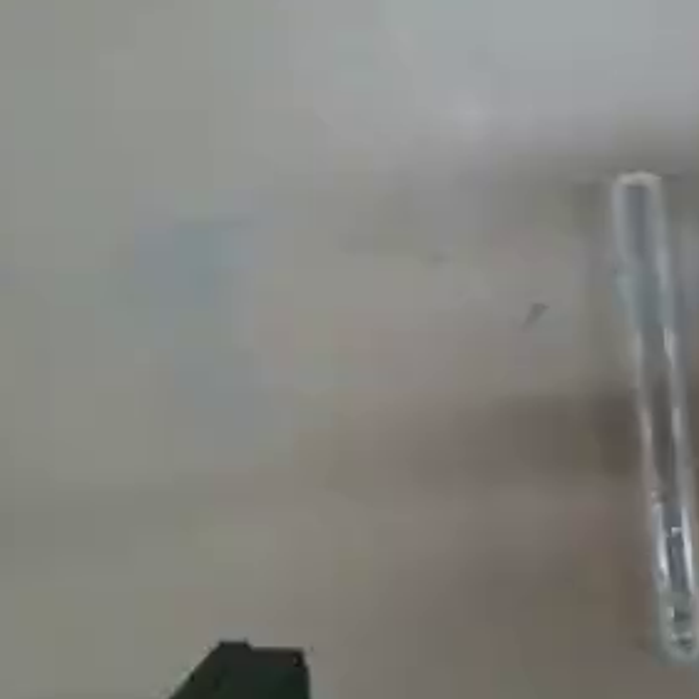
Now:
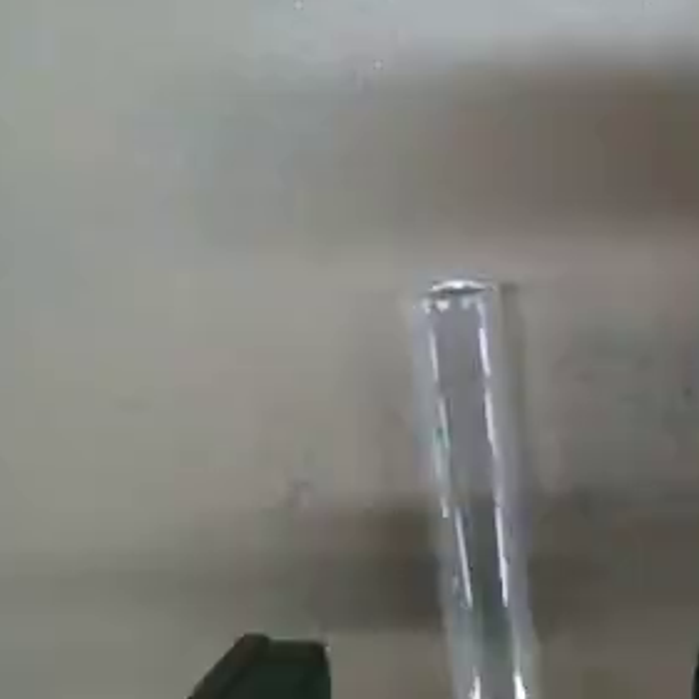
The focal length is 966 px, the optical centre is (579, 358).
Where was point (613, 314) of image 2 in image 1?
out of view
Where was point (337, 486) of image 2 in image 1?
[563, 303]
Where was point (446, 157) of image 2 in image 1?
[629, 101]
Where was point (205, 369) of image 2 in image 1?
[486, 234]
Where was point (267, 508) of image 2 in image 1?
[521, 319]
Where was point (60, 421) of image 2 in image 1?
[399, 271]
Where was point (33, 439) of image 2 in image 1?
[382, 283]
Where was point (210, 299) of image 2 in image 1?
[491, 192]
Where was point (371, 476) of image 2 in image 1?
[584, 295]
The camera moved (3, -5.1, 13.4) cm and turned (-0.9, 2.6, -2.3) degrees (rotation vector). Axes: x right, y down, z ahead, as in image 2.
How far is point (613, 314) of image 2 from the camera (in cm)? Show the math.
Match in image 1: out of view, so can't triangulate
Depth by eye ~ 18.5 cm
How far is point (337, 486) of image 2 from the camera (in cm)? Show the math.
Match in image 1: (563, 303)
Lens distortion: small
With the camera's turn undone = (563, 303) rotated by (0.9, -2.6, 2.3) degrees = (522, 286)
Shift in y = 286 - 486 = -200 px
Pixels from centre = 286 - 358 = -72 px
Depth = (focal length * move down - pixels from centre * move ahead) / shift = (966 * (-5.1) - (-72) * 13.4) / (-200) = (-4926.6 - (-964.8)) / (-200) = -3961.8 / (-200) = 19.8 cm
